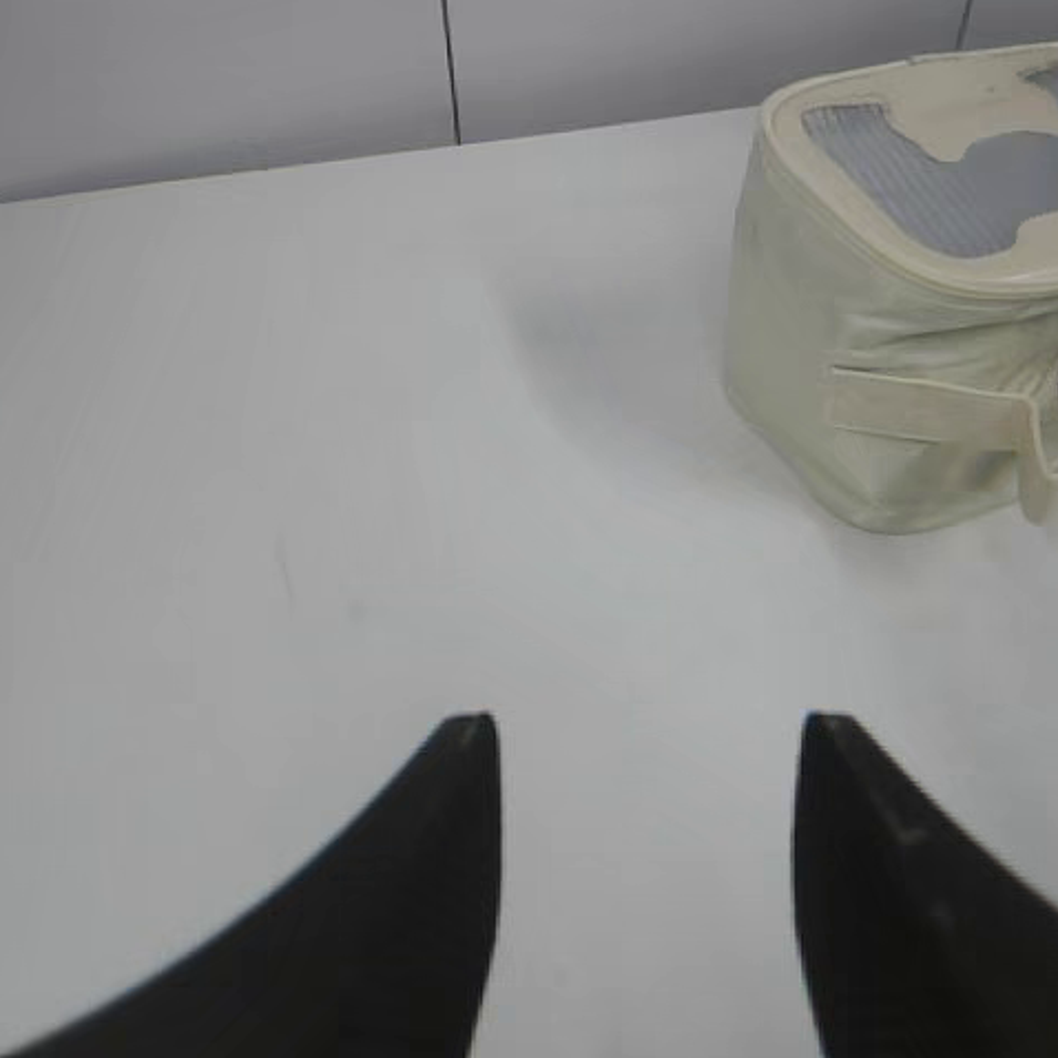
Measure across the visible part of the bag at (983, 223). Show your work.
Real size ~ 17.2 cm
Edge pixels: (967, 55), (1010, 504)
Size in pixels = sqrt((1010 - 967)**2 + (504 - 55)**2) = 451 px
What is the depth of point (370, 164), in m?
0.615
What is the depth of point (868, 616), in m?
0.411
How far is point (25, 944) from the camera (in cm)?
32.1
